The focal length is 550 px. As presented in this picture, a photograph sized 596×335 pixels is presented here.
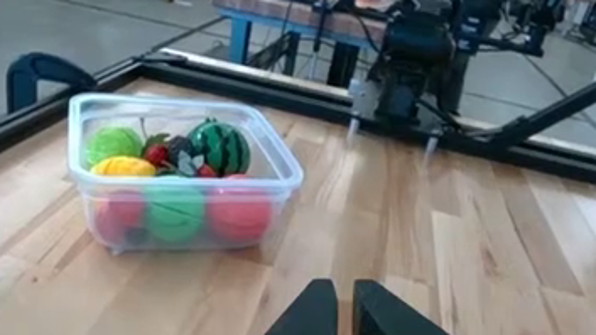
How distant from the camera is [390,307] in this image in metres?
0.09

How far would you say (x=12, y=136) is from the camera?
51.7 centimetres

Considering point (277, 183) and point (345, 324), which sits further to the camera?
point (277, 183)

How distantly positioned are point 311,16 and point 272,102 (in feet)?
3.49

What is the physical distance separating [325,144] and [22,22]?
13.724 ft

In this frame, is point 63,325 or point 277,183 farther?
point 277,183

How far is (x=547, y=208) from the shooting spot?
0.62 metres

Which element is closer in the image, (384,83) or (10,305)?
(10,305)

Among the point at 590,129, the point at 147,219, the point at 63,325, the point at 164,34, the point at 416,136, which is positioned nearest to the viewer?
the point at 63,325

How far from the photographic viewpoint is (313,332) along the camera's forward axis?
78mm

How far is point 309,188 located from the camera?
0.55 m

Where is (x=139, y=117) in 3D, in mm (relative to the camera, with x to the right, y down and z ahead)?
(-141, -44, 492)

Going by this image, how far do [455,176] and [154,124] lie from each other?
358 millimetres

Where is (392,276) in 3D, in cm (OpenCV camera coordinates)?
(7.6, 8.7, 43.2)

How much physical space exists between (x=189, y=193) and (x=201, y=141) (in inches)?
4.24

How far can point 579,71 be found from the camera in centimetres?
409.2

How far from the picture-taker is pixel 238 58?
1897 millimetres

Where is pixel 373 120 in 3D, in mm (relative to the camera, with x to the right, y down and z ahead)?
(101, -60, 731)

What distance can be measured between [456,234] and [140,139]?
12.05 inches

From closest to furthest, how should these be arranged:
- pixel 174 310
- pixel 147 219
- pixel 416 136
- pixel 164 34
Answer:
pixel 174 310, pixel 147 219, pixel 416 136, pixel 164 34

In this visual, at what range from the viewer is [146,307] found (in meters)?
0.35

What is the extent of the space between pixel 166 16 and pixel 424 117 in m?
4.41

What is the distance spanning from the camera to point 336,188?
564mm
